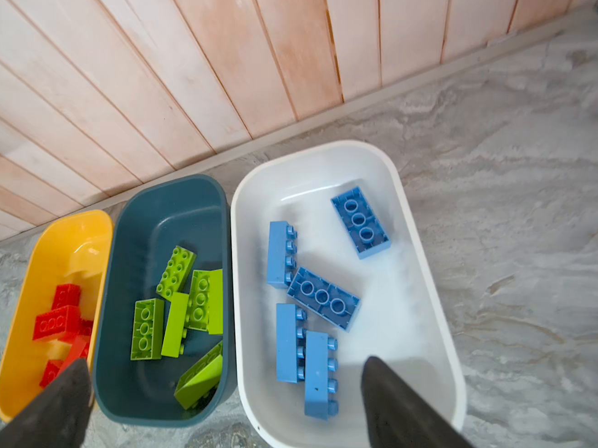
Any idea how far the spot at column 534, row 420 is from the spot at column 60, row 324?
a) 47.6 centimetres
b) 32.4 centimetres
a
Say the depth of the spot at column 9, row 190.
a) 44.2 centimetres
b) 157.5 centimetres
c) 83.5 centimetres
a
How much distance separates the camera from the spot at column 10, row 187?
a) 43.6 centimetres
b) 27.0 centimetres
a
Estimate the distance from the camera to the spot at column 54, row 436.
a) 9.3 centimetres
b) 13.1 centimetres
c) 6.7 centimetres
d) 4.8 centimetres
c
